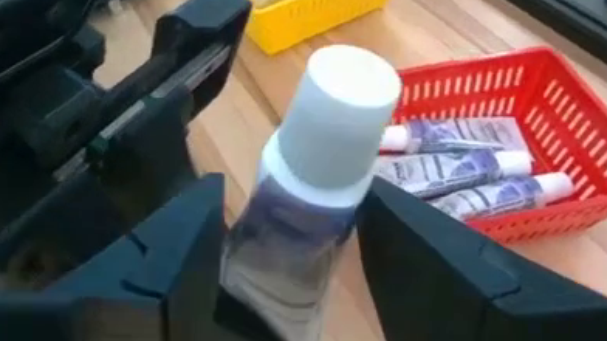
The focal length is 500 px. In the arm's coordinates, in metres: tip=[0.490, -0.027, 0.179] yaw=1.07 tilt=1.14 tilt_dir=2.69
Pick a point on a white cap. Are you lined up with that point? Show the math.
White cap: at (341, 96)
Spot straight below the gripper: (299, 191)
Gap right in the image ≈ 0.009 m
Gap up in the image ≈ -0.003 m
Image right, in the arm's axes = (cos(yaw), sin(yaw)) = (cos(1.07), sin(1.07)) = (0.480, 0.877)
Image up, in the arm's axes = (-sin(yaw), cos(yaw)) = (-0.877, 0.480)
Move = gap right × image right + gap up × image up = 0.009 × (0.480, 0.877) + (-0.003) × (-0.877, 0.480) = (0.007, 0.006) m
Target = tip + move = (0.490, -0.027) + (0.007, 0.006) = (0.497, -0.021) m
Length of the move = √(0.007² + 0.006²) = 0.009 m
Lined up (within 0.02 m)? 0.009 < 0.02, so yes
